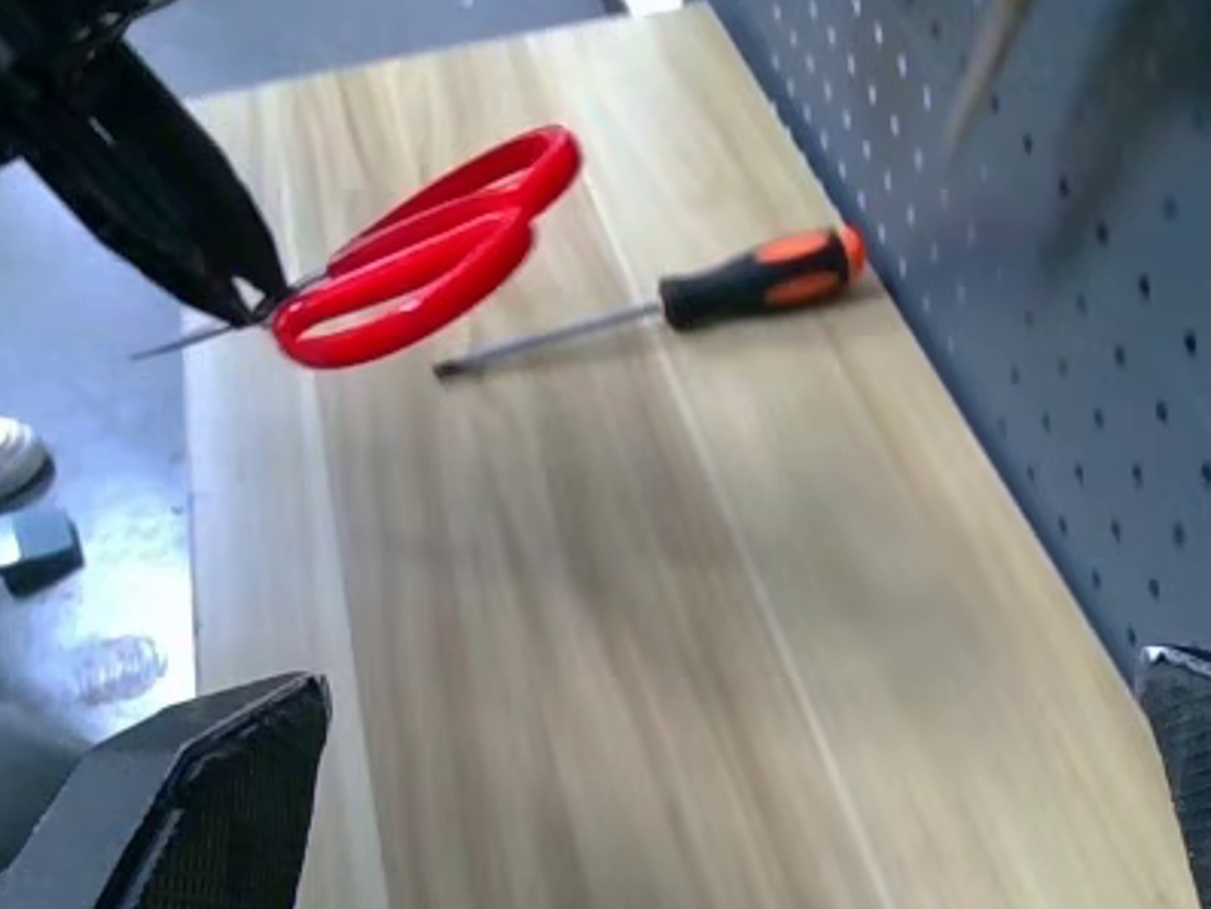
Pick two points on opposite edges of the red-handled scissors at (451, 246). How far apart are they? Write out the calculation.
True span ≈ 9.5 cm
Edge pixels: (290, 357), (582, 157)
Apparent span = √((582 - 290)² + (357 - 157)²) = 354 px
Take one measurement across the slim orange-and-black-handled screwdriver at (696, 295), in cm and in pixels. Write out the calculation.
True span ≈ 16.1 cm
Edge pixels: (476, 351), (864, 254)
Apparent span = √((864 - 476)² + (351 - 254)²) = 400 px
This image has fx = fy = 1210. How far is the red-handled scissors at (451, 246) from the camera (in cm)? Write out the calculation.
Distance from the camera = focal length × true span / apparent span = 1210 × 9.5 / 354 = 32.5 cm
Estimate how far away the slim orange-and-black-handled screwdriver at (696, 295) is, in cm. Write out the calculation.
Distance from the camera = focal length × true span / apparent span = 1210 × 16.1 / 400 = 48.7 cm
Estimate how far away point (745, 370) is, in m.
0.468
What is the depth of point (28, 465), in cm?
135.8
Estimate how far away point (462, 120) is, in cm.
58.3
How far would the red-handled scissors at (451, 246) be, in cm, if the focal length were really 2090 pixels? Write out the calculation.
Distance from the camera = focal length × true span / apparent span = 2090 × 9.5 / 354 = 56.1 cm
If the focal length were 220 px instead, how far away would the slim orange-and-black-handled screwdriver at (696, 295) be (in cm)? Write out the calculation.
Distance from the camera = focal length × true span / apparent span = 220 × 16.1 / 400 = 8.9 cm
